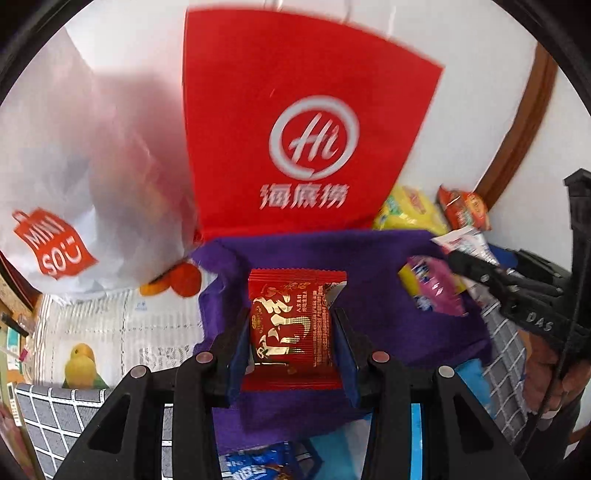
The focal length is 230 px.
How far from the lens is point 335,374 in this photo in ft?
0.311

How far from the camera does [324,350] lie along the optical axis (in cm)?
9.6

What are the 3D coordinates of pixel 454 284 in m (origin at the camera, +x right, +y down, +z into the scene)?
(0.200, 0.033, 0.223)

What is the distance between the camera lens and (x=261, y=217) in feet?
0.799

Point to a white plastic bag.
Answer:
[66, 177]

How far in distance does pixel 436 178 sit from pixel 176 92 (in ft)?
1.651

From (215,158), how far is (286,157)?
0.063 meters

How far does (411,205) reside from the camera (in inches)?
13.57

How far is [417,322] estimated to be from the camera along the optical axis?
0.247 m

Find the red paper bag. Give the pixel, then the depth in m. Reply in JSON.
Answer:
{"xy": [295, 121], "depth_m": 0.167}

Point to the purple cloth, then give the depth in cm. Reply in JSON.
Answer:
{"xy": [355, 265], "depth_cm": 28.9}

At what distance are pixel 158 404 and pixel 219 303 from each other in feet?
0.466

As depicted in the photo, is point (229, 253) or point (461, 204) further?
point (461, 204)

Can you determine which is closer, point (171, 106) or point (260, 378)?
point (260, 378)

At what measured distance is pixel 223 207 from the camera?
22.0cm

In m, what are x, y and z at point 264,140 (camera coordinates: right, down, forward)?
(-0.022, -0.099, 0.174)

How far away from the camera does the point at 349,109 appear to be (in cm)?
16.4

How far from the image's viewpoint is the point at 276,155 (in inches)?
7.47

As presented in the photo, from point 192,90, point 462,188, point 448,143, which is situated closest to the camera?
point 192,90

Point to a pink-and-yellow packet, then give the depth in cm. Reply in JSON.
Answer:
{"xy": [436, 288], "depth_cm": 22.7}

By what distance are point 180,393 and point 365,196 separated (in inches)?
10.17
